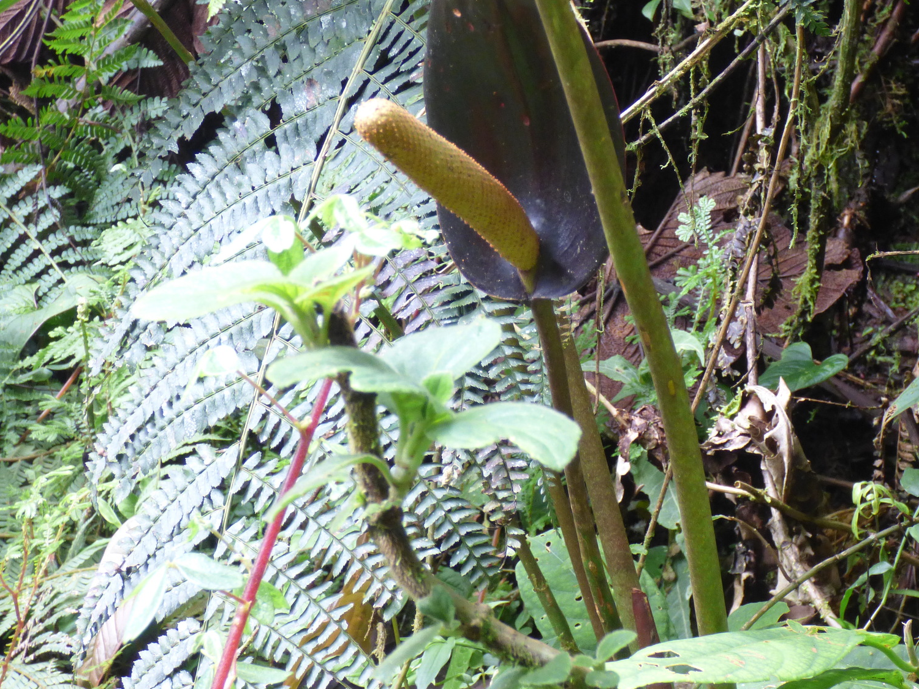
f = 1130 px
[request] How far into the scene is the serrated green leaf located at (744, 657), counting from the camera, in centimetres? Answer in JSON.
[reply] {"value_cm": 63.9}
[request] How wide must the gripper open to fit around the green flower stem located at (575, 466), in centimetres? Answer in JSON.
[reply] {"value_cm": 1.1}
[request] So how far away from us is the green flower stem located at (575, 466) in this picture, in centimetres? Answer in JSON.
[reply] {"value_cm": 76.6}
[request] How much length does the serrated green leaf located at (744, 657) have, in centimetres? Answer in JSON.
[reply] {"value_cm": 16.5}
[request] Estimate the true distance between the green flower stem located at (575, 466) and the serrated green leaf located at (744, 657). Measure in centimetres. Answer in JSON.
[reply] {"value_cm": 17.9}
